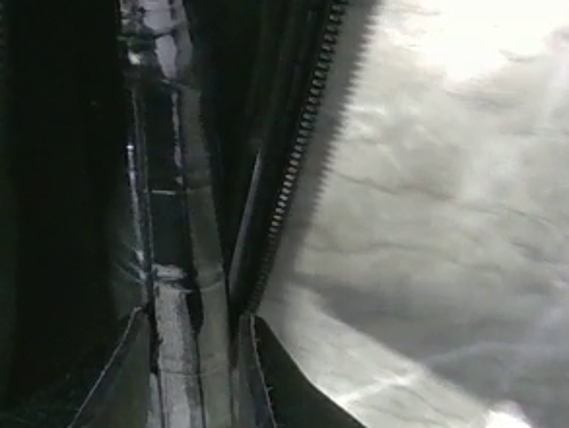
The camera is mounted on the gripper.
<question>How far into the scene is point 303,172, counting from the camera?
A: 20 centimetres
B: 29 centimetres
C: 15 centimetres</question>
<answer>C</answer>
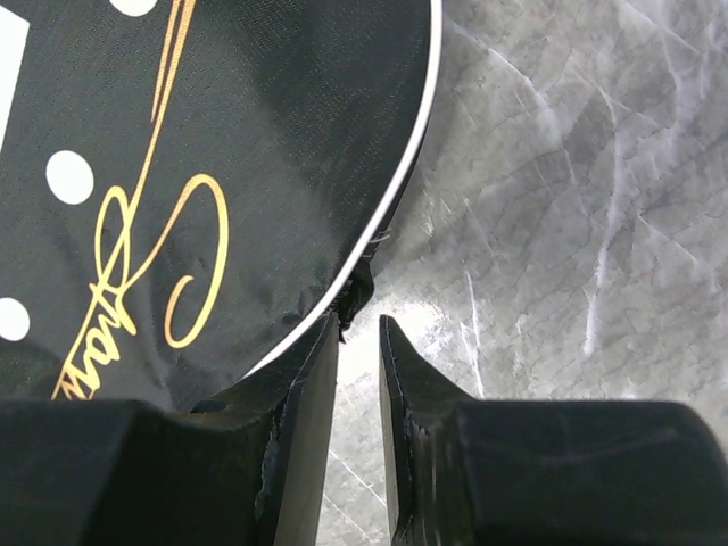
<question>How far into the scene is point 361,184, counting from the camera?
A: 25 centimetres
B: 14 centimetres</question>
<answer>B</answer>
